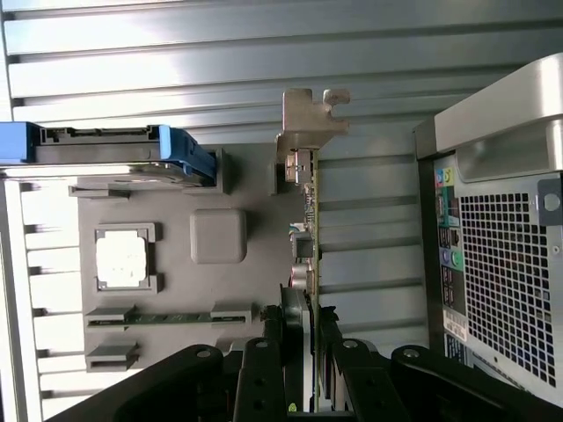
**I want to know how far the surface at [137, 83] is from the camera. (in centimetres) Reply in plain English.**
The distance between the lens and the surface at [137, 83] is 32.6 cm.

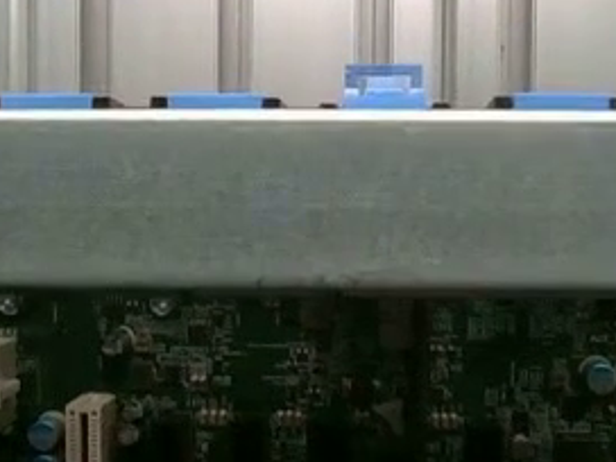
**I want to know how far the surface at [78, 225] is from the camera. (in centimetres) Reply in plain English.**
The distance between the lens and the surface at [78, 225] is 8.6 cm.

